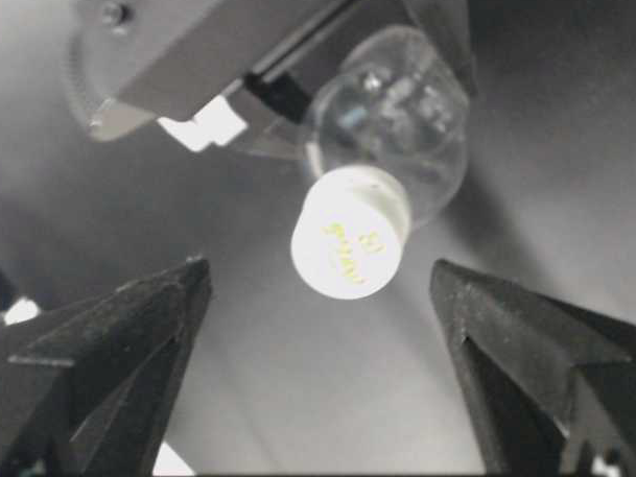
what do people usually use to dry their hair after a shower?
a towel or a hair dryer
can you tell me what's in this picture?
a small transparent bottle with a white cap lies on a grey surface beside some dark equipment, with two dark gripper fingers reaching in from below.
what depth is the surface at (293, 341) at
It's 46.4 centimeters away.
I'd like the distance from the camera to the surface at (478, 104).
Its depth is about 36.3 centimeters.
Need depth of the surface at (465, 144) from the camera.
Somewhere near 26.7 centimeters.
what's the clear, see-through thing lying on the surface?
it looks like a small clear bottle.
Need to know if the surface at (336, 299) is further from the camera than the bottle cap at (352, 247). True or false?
True
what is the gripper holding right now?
nothing, it's open and empty
